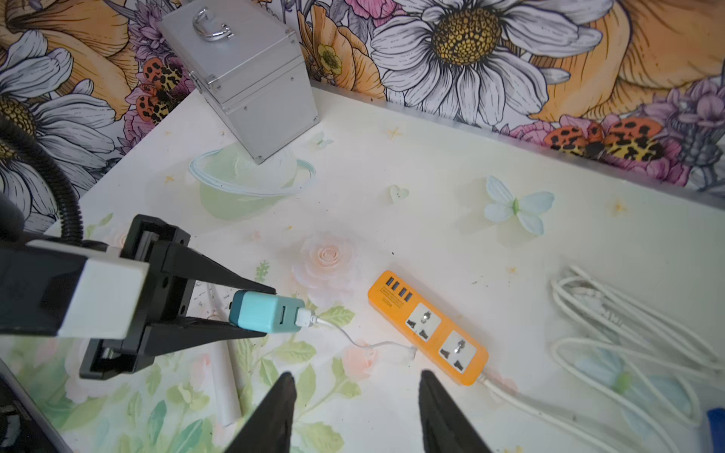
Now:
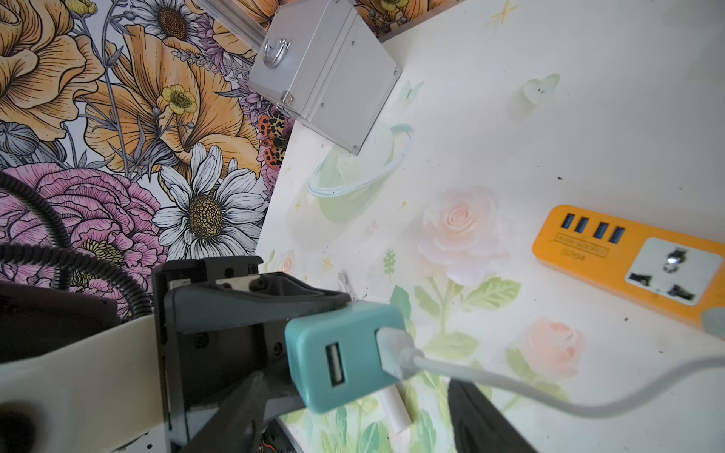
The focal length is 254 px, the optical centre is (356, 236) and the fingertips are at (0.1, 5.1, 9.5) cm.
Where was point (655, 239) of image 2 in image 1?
[421, 304]
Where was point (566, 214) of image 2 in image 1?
[390, 277]
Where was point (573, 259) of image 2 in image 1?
[386, 305]
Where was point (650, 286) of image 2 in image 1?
[414, 328]
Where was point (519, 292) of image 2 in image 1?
[352, 319]
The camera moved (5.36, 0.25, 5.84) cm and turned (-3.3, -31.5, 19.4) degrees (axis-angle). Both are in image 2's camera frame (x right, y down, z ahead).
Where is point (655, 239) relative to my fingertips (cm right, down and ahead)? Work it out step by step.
Match in image 1: (421, 304)
Lens distortion: small, but non-square pixels can throw off triangulation
Depth ≈ 18.1 cm
Right of the camera = (x − centre x) × depth ÷ focal length = (655 − 356) × 18.1 ÷ 254 = 21.3 cm
Down from the camera = (y − centre y) × depth ÷ focal length = (239 − 236) × 18.1 ÷ 254 = 0.2 cm
From the fingertips = (right, down, depth) − fingertips = (21.3, 0.2, 18.1) − (0.1, 5.1, 9.5) = (21.2, -4.9, 8.6) cm
Would closing now pinch that exact spot? no
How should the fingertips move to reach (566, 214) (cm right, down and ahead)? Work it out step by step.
Match in image 1: (390, 277)
Lens distortion: small, but non-square pixels can throw off triangulation
Depth ≈ 21.9 cm
Right of the camera = (x − centre x) × depth ÷ focal length = (566 − 356) × 21.9 ÷ 254 = 18.1 cm
Down from the camera = (y − centre y) × depth ÷ focal length = (214 − 236) × 21.9 ÷ 254 = -1.9 cm
From the fingertips = (right, down, depth) − fingertips = (18.1, -1.9, 21.9) − (0.1, 5.1, 9.5) = (18.0, -7.0, 12.4) cm
Would closing now pinch that exact spot? no
